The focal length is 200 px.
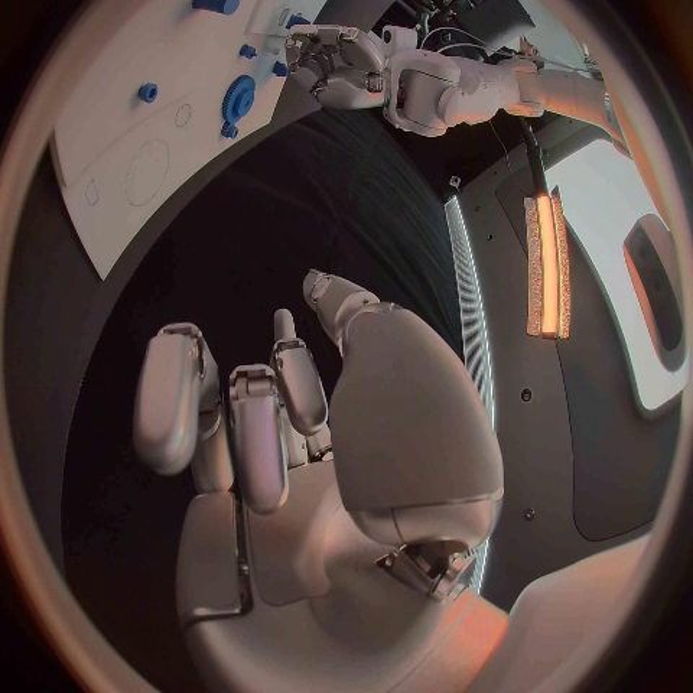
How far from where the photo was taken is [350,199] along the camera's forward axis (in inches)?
40.74

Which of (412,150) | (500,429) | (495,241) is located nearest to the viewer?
(500,429)

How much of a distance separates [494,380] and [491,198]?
192.6 centimetres

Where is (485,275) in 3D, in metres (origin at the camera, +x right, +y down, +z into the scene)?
(1.487, -0.586, 1.633)

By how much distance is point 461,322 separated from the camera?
154.3 centimetres

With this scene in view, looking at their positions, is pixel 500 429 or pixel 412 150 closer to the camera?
pixel 500 429

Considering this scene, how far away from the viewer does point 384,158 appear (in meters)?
1.596

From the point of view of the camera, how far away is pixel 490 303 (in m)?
1.506

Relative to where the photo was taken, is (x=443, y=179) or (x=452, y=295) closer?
(x=452, y=295)

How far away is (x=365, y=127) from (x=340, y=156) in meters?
1.011

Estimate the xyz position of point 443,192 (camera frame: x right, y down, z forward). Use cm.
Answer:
(169.9, -202.5, 258.1)

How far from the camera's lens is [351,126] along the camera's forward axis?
1400 millimetres

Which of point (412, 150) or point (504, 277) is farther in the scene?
point (412, 150)

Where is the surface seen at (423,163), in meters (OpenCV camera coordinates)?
(1.274, -2.243, 2.346)

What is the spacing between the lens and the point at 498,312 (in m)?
1.400

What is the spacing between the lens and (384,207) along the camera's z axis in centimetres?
126.8

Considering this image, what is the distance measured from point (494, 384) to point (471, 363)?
0.784 feet

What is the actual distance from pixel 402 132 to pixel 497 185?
143.9 cm

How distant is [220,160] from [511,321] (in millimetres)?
1942

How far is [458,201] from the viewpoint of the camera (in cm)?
239.0

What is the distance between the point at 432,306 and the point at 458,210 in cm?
199.4

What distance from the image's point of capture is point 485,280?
1.616 meters

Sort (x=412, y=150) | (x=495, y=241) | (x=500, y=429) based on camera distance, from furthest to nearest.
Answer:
(x=412, y=150), (x=495, y=241), (x=500, y=429)
